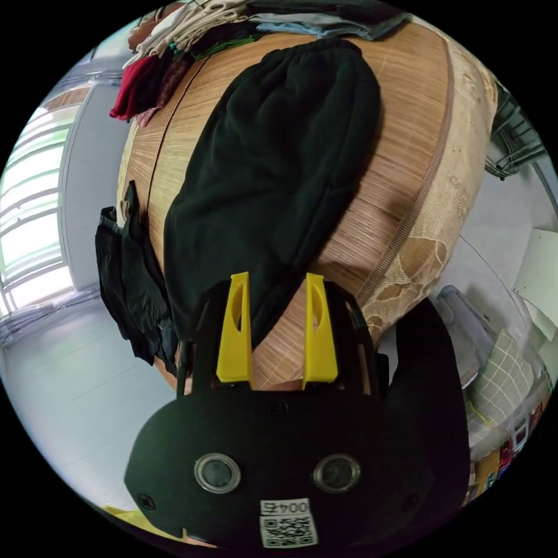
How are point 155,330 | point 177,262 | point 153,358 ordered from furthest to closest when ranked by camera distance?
point 153,358, point 155,330, point 177,262

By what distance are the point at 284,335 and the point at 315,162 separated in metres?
0.238

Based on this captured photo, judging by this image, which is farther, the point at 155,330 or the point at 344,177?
the point at 155,330

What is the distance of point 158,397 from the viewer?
100.2 centimetres

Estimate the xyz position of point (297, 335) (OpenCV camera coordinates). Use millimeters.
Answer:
(29, 85, 240)

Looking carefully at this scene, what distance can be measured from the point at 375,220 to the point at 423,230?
5.6 cm

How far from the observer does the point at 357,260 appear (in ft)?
0.577

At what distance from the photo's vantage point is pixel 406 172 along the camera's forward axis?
0.405 feet

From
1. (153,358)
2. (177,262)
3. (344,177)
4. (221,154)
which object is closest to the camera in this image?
(344,177)

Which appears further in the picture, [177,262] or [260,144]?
[177,262]

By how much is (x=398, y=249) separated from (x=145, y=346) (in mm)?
1172

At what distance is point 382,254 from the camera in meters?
0.161

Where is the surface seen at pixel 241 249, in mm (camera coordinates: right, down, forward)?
(-50, -40, 217)

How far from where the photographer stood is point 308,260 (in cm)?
19.1

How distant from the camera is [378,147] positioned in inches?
5.11

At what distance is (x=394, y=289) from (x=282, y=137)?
0.211 metres

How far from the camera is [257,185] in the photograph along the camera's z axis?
18.0 centimetres

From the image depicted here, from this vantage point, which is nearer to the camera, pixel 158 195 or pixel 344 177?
pixel 344 177

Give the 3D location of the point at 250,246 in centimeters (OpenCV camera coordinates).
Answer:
(-3.7, -4.1, 20.9)

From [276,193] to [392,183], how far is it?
13.1 cm

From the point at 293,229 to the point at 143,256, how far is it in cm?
52.9

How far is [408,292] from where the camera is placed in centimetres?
16.0

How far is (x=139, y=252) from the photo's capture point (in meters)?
0.432
